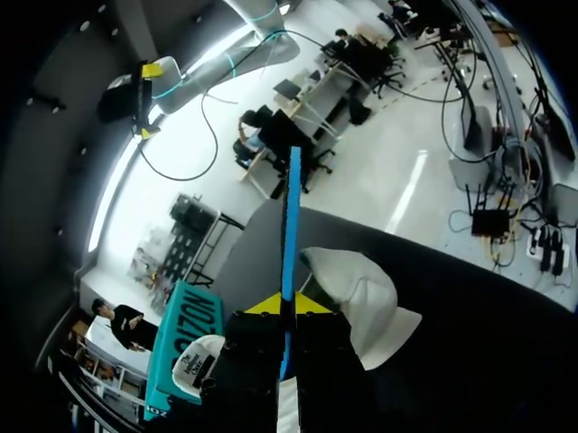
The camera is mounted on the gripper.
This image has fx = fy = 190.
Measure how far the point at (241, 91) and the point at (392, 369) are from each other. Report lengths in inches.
It comes to 138.1 inches.
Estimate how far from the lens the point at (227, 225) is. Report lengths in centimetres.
Roughly 291.4 centimetres.
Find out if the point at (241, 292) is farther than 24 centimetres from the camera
yes
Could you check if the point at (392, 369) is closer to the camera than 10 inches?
yes
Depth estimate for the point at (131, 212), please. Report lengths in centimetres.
235.2 centimetres or so.
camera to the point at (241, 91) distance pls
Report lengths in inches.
About 101.9 inches.
